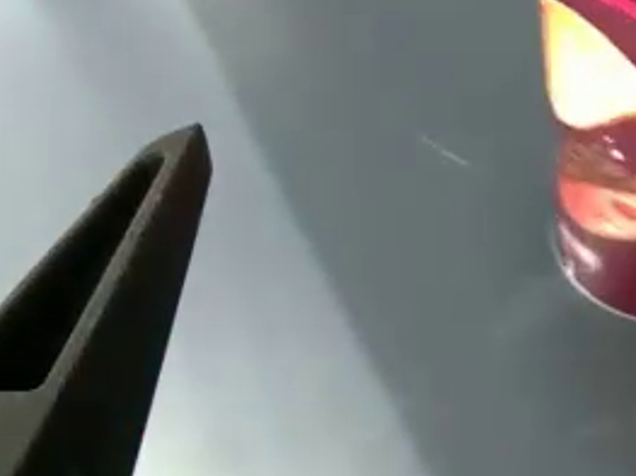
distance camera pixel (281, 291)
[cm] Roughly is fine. 27 cm
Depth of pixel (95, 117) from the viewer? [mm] 337 mm
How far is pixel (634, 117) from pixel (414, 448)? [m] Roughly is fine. 0.12 m
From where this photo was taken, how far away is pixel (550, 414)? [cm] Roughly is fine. 23 cm
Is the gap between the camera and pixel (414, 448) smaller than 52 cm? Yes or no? yes
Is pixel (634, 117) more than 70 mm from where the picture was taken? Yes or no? yes
